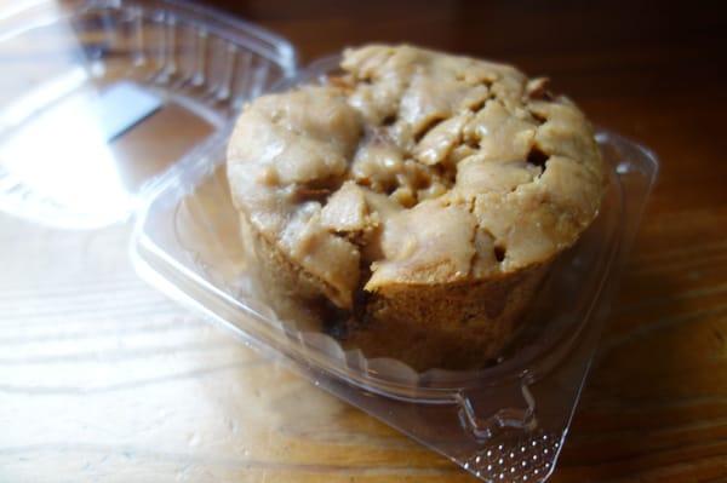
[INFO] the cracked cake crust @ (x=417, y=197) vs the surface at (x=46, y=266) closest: the cracked cake crust @ (x=417, y=197)
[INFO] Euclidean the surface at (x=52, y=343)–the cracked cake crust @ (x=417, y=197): 12 cm
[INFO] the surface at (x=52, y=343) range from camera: 27 cm
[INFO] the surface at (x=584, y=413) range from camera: 25 cm
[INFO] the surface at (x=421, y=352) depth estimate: 25 cm
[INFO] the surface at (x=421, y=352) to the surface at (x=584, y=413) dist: 5 cm
